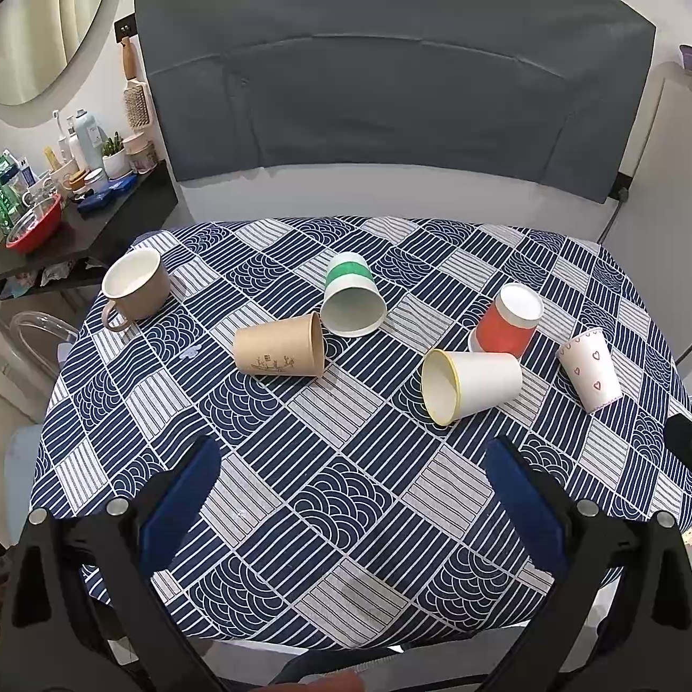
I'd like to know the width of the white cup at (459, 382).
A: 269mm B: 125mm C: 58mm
C: 58mm
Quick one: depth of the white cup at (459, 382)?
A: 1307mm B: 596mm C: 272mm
C: 272mm
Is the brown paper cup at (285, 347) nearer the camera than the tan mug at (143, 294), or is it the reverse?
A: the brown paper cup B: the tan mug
A: the brown paper cup
